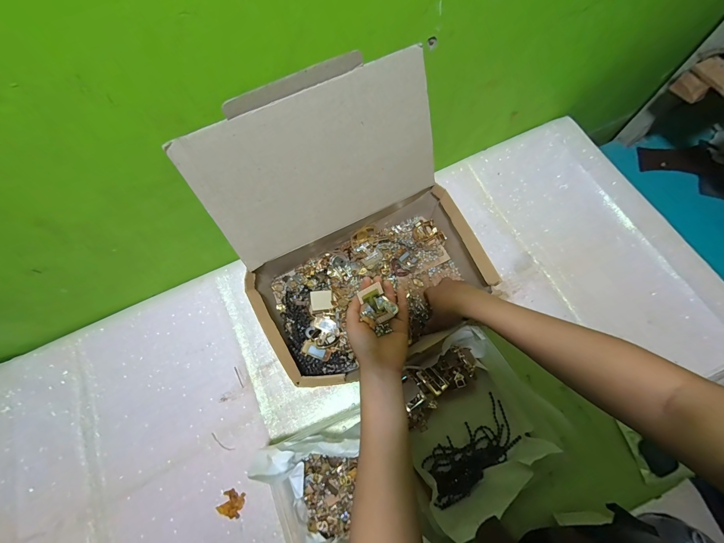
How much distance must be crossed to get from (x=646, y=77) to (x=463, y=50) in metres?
0.57

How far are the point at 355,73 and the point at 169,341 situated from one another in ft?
1.66

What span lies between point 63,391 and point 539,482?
0.75 metres

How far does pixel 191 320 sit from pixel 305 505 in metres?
0.34

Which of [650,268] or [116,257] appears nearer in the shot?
[116,257]

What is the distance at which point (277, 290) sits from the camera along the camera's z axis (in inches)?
21.63

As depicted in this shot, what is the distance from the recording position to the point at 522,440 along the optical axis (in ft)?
1.48

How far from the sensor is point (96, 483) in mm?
466

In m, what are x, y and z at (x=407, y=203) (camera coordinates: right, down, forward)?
(0.076, -0.115, 0.520)

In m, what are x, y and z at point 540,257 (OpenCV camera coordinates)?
(0.317, -0.024, 0.549)

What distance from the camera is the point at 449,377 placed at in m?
0.46

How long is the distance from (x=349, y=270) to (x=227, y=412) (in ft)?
0.98

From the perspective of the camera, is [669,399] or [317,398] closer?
[669,399]

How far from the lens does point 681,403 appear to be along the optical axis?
0.802ft

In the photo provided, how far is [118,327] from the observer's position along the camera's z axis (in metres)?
0.53

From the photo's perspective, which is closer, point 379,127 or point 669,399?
point 669,399

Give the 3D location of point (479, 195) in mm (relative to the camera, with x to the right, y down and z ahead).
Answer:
(227, -146, 596)

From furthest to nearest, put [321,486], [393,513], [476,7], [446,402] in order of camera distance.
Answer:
1. [446,402]
2. [321,486]
3. [476,7]
4. [393,513]

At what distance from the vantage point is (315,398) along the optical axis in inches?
19.61

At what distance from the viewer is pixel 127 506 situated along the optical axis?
45.7cm

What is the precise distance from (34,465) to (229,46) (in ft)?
2.16

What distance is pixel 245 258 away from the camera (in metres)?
0.44

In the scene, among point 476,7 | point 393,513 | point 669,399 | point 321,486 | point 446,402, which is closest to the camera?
point 669,399
